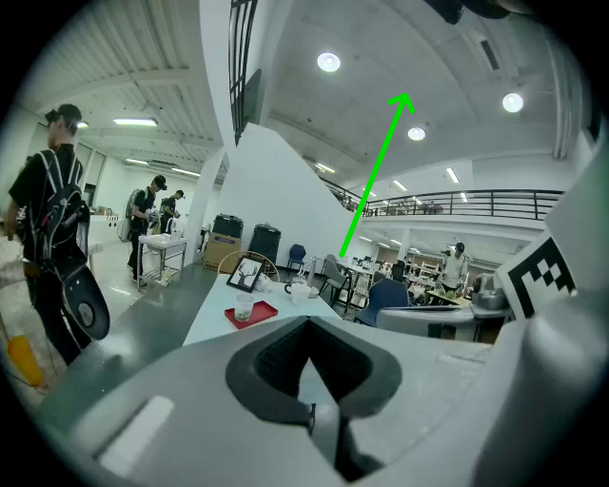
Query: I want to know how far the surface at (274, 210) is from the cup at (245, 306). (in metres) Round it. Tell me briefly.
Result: Looks like 3.2 m.
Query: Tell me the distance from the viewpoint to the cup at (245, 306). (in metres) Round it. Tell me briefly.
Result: Estimated at 0.4 m.
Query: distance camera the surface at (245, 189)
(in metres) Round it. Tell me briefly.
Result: 3.1 m from the camera.
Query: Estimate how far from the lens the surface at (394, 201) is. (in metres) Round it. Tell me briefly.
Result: Around 4.8 m.
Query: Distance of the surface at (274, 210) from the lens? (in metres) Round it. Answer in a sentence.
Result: The surface at (274, 210) sits about 3.4 m away.
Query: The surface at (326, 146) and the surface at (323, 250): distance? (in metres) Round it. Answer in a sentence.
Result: That's roughly 4.2 m.
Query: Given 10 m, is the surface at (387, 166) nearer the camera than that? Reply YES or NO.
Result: YES
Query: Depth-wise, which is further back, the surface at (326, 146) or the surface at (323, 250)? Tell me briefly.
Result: Looks like the surface at (326, 146).
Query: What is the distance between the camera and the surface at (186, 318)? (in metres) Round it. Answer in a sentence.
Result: That's 1.0 m.
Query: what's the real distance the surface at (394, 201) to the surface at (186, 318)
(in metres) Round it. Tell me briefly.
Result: approx 6.3 m
